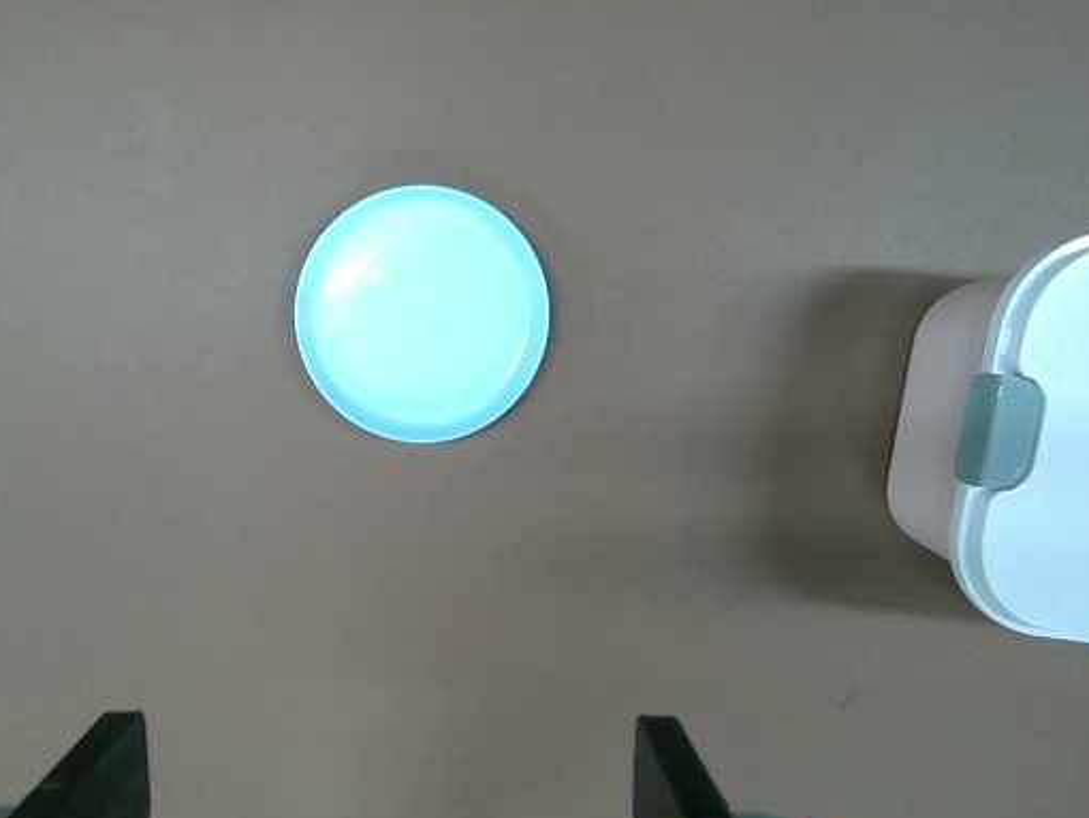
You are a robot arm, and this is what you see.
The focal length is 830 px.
Give me the width of the light blue plate, please. In inches, please. Round it. Answer: Roughly 7 inches
how far apart the light blue plate at (423, 312) and the white lidded box at (1055, 464)
In inches, please. Round it. Answer: Roughly 16 inches
Between the white lidded box and the light blue plate, which is nearer the lens? Answer: The white lidded box
